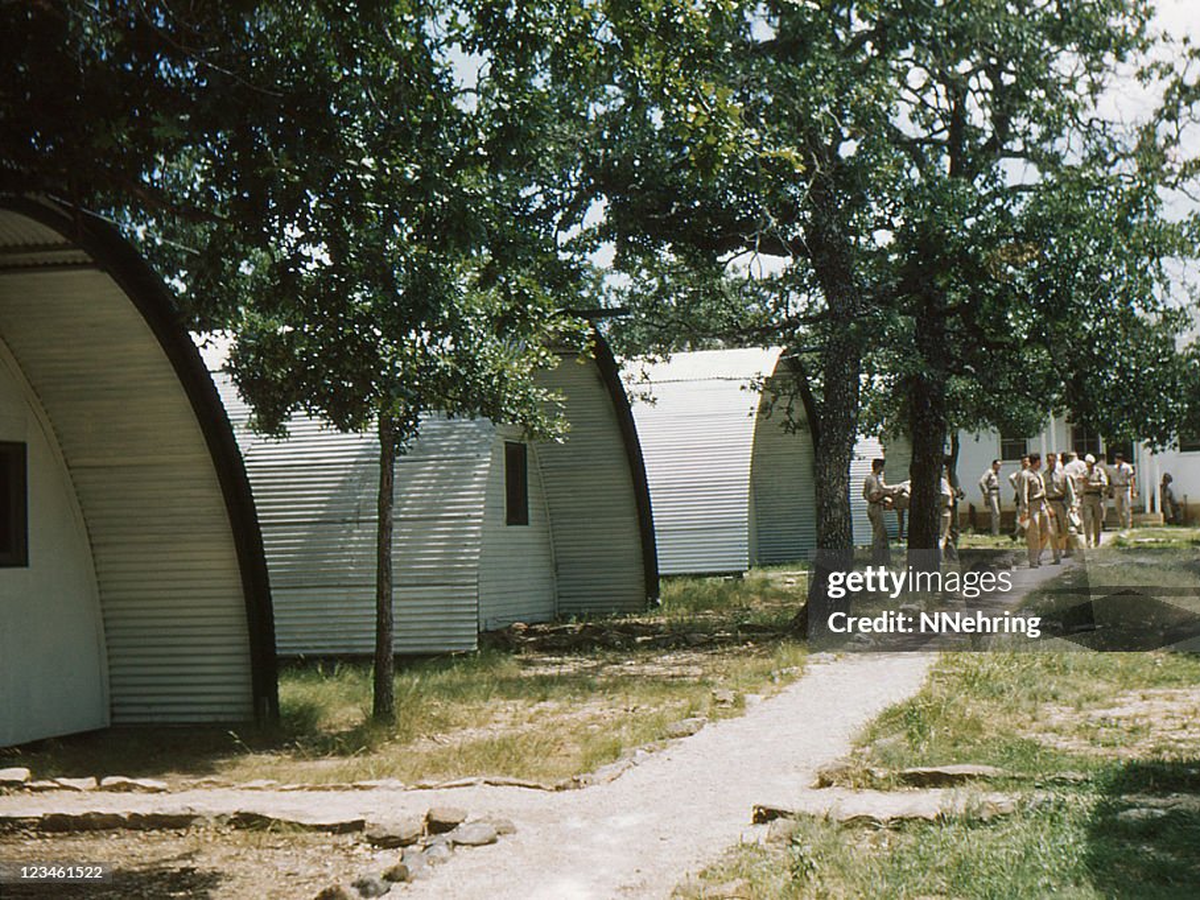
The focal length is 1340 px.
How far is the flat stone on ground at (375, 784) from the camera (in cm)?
862.5
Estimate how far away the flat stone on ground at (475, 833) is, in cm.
706.6
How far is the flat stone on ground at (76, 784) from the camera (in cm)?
870.3
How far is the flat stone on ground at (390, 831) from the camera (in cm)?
724.2
